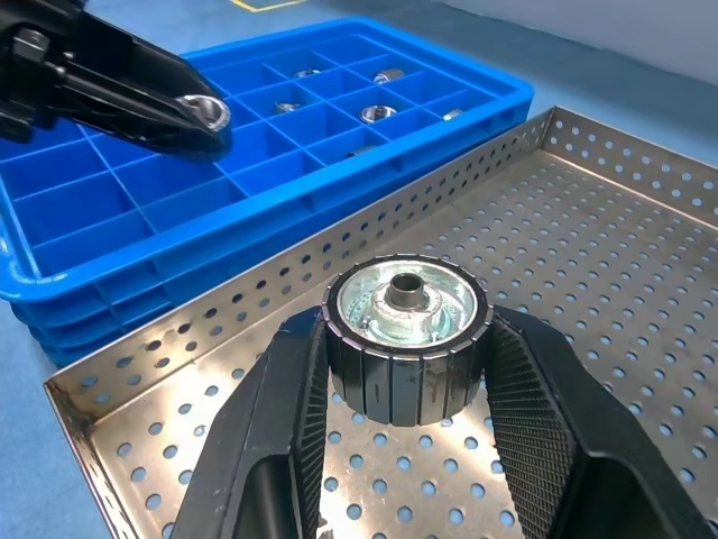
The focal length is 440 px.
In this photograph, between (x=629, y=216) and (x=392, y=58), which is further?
(x=392, y=58)

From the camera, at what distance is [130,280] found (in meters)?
0.210

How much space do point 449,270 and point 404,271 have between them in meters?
0.010

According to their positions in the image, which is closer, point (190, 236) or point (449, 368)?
point (449, 368)

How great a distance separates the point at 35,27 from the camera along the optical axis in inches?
6.32

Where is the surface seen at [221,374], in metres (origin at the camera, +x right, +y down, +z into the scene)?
(-0.070, 0.057, 0.231)

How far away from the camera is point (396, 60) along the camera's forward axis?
17.32 inches

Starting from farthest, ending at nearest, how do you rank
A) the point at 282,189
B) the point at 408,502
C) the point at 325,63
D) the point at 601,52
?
the point at 601,52, the point at 325,63, the point at 282,189, the point at 408,502

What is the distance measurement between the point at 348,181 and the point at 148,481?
0.190 m

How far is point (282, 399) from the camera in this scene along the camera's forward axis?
66 mm

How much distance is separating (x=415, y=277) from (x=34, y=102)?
175mm

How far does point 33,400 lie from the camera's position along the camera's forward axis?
8.58 inches

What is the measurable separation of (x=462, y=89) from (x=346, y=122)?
0.115m

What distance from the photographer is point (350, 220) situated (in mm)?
263

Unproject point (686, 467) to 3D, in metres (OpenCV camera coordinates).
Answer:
(0.153, 0.094, 0.204)

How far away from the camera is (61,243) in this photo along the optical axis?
0.776 feet

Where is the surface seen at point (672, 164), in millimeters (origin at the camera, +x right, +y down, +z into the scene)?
(241, -77, 335)

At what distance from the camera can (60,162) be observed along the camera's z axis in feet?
0.982

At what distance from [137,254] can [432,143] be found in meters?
0.200

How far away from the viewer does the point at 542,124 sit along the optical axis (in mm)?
382

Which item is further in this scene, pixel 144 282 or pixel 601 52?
pixel 601 52

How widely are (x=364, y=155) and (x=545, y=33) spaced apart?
52.9 cm

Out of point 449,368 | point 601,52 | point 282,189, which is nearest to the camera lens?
point 449,368
